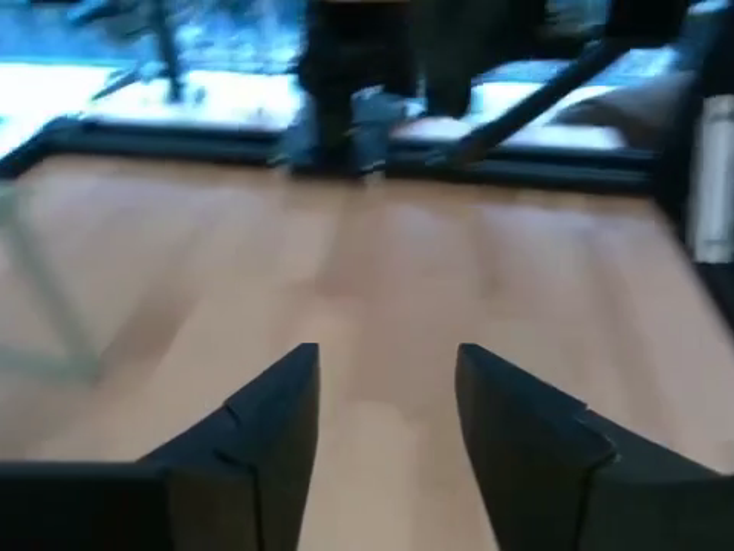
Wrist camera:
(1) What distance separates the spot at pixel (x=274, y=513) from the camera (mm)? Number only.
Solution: 65
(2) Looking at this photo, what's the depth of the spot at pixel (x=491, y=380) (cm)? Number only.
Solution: 8.7
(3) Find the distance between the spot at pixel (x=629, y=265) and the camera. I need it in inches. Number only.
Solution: 18.0
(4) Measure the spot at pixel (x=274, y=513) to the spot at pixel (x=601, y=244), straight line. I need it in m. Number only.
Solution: 0.481
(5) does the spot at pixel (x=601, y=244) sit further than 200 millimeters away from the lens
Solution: Yes.
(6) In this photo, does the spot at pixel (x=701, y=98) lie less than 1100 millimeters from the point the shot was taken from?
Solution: Yes.
